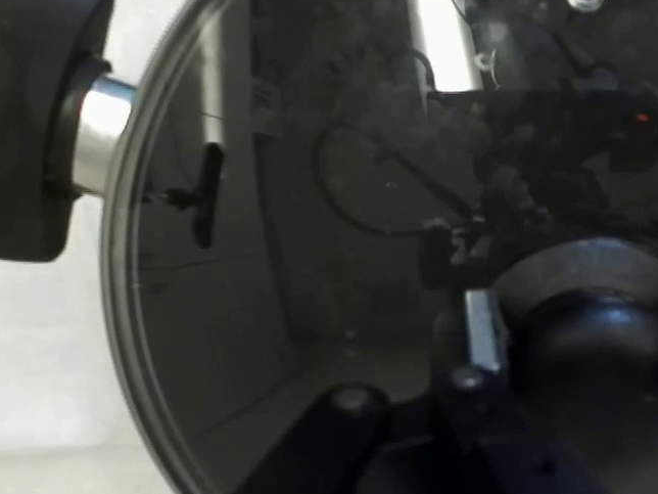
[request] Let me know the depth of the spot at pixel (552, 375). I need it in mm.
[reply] 147 millimeters.
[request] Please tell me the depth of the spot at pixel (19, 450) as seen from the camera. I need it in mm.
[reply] 407 millimeters.
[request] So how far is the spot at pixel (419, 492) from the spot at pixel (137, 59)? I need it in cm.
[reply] 25.6 centimeters.
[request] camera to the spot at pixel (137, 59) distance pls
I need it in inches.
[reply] 12.9 inches.
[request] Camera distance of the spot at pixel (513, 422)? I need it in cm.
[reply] 10.7 centimeters.
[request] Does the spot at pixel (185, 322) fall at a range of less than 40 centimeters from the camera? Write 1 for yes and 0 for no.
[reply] 1
